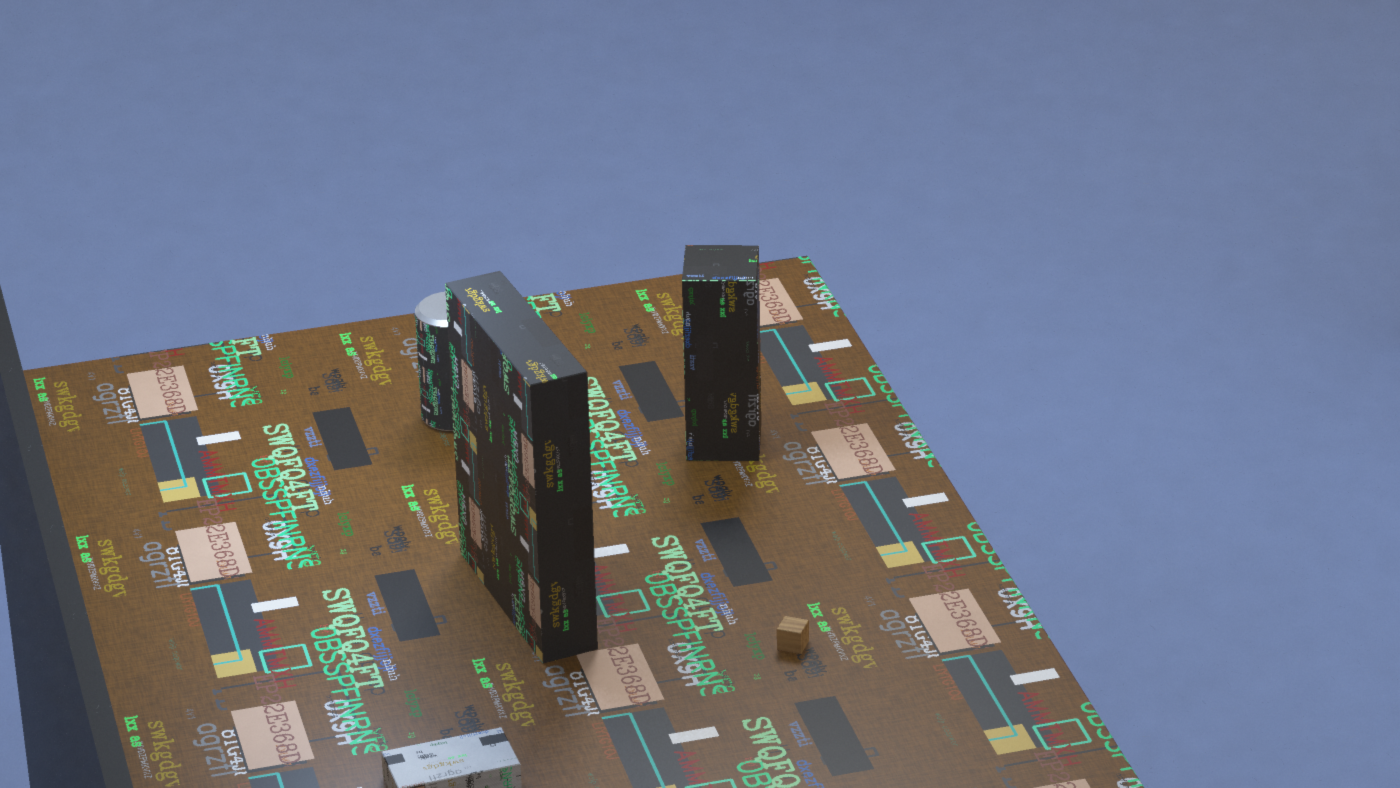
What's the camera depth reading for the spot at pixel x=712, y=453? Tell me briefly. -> Roughly 3.87 meters.
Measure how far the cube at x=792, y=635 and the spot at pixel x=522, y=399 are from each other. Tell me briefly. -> roughly 0.33 meters
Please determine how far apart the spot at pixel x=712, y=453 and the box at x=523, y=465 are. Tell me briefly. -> The distance is about 0.40 meters.
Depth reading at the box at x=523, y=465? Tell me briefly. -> 3.51 meters from the camera.
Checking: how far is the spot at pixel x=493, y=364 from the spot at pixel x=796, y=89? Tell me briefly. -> Straight line: 2.71 meters.
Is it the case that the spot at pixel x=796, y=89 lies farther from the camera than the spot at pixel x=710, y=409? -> Yes
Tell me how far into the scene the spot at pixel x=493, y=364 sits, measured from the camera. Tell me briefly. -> It's roughly 3.52 meters from the lens.
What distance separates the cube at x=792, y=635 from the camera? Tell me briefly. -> Roughly 3.58 meters.
